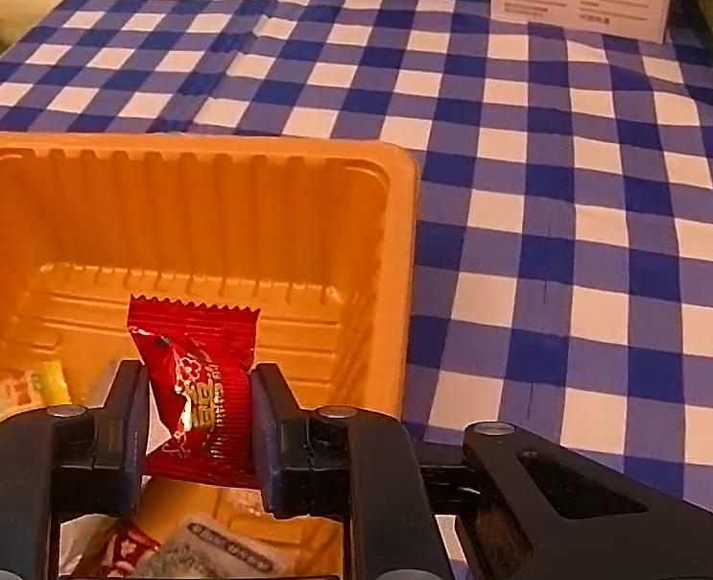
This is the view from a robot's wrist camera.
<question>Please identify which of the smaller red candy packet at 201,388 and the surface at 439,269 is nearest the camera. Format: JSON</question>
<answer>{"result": "smaller red candy packet at 201,388"}</answer>
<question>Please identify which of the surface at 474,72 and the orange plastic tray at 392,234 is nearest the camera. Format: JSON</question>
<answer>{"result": "orange plastic tray at 392,234"}</answer>
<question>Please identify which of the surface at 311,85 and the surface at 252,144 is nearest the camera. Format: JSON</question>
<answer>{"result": "surface at 252,144"}</answer>
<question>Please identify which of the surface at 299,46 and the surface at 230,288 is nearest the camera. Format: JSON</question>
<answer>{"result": "surface at 230,288"}</answer>
